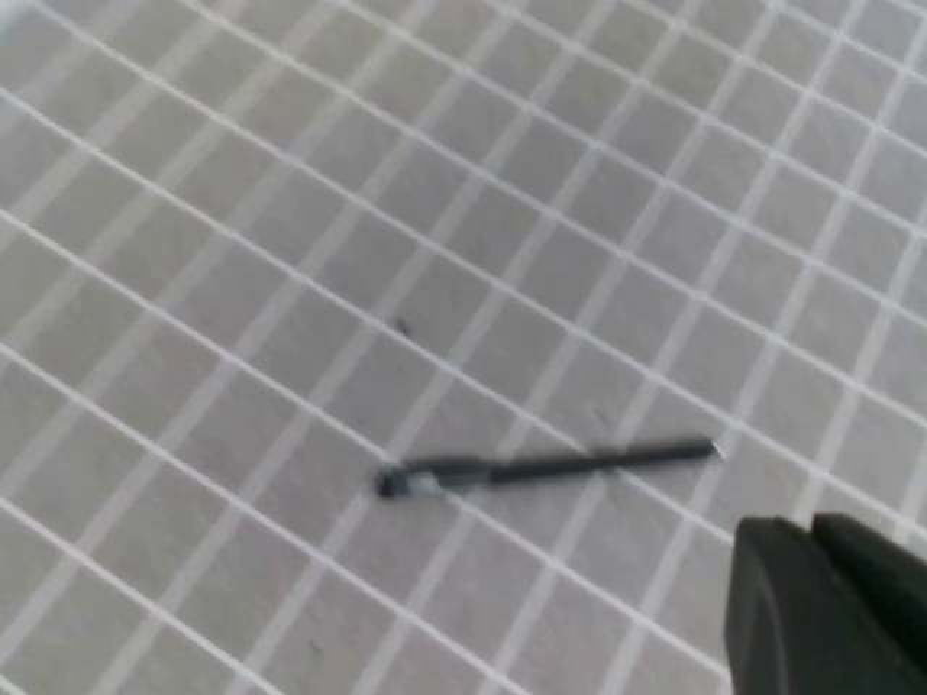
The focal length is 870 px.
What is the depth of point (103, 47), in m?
0.41
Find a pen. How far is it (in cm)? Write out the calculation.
Location: (558, 466)
Endpoints: (373, 480), (721, 454)
Span in the image = sqrt((721 - 373)^2 + (480 - 454)^2) = 349 px
Actual span: about 14.6 cm
Distance from the camera = focal length * actual span / span in the image = 870 * 14.6 / 349 = 36.4 cm
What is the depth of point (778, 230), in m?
0.43
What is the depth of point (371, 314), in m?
0.38
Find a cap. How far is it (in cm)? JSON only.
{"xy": [452, 471], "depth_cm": 35.0}
